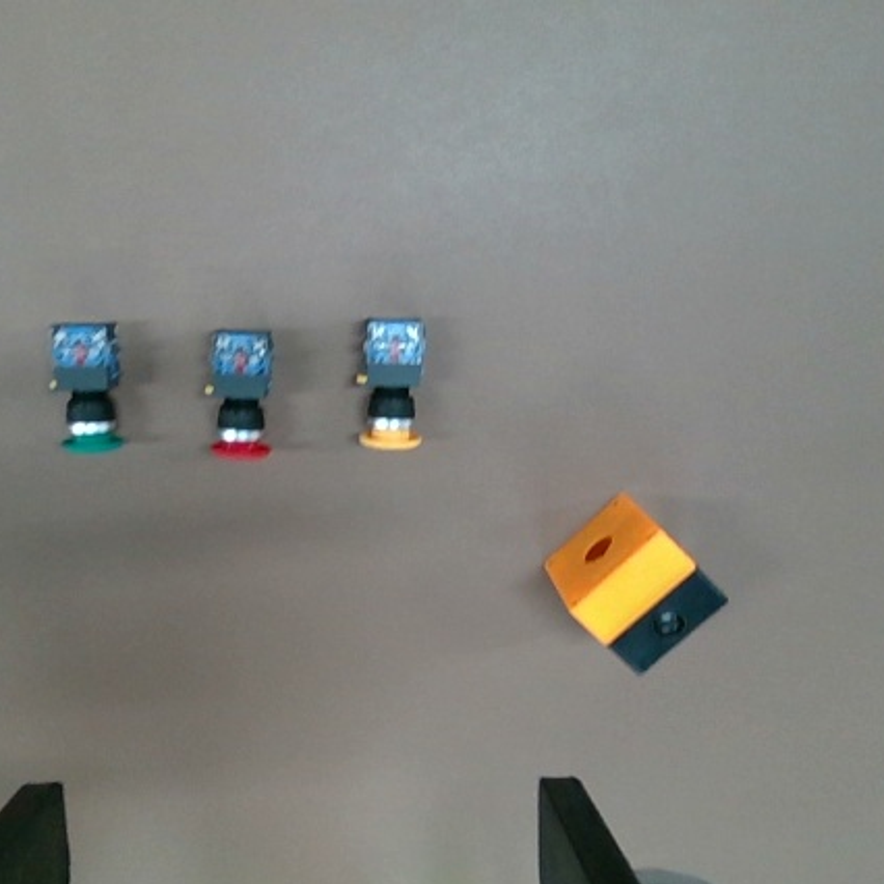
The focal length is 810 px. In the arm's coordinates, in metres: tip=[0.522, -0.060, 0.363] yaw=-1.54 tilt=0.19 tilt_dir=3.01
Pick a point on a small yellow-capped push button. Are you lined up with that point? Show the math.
Small yellow-capped push button: at (621, 565)
Going straight down, the gripper lands at: (349, 420)
Gap right in the image ≈ 0.161 m
Gap up in the image ≈ -0.073 m
Image right, in the arm's axes = (cos(yaw), sin(yaw)) = (cos(-1.54), sin(-1.54)) = (0.031, -1.000)
Image up, in the arm's axes = (-sin(yaw), cos(yaw)) = (1.000, 0.031)
Move = gap right * image right + gap up * image up = 0.161 * (0.031, -1.000) + (-0.073) * (1.000, 0.031) = (-0.068, -0.163) m
New position = tip + move = (0.522, -0.060) + (-0.068, -0.163) = (0.454, -0.223) m
Length of the move = sqrt((-0.068)^2 + (-0.163)^2) = 0.177 m
Lined up (within 0.02 m)? 0.177 >= 0.02, so no
